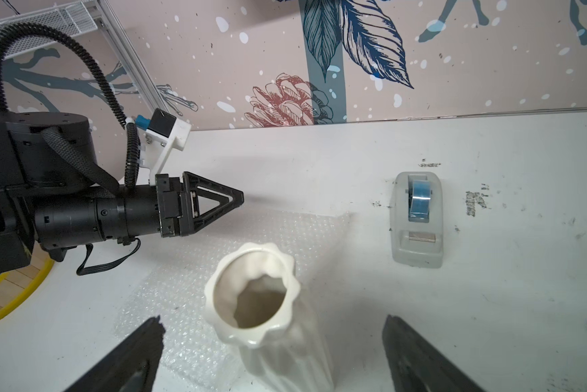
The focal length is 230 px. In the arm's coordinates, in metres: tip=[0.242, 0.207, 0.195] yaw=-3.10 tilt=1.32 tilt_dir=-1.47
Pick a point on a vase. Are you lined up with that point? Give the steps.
Vase: at (278, 349)
Going straight down, the gripper lands at: (286, 348)
Error right in the picture: about -0.006 m
Error up in the picture: about 0.001 m
Picture right, in the arm's axes = (cos(yaw), sin(yaw)) = (cos(-3.10), sin(-3.10)) = (-0.999, -0.042)
Picture up, in the arm's axes = (-sin(yaw), cos(yaw)) = (0.042, -0.999)
Move = error right * picture right + error up * picture up = -0.006 * (-0.999, -0.042) + 0.001 * (0.042, -0.999) = (0.006, -0.001) m
New position = tip + move = (0.242, 0.207) + (0.006, -0.001) = (0.248, 0.206) m
Distance to move = sqrt(0.006^2 + (-0.001)^2) = 0.006 m
Lined up (within 0.02 m)? 0.006 < 0.02, so yes
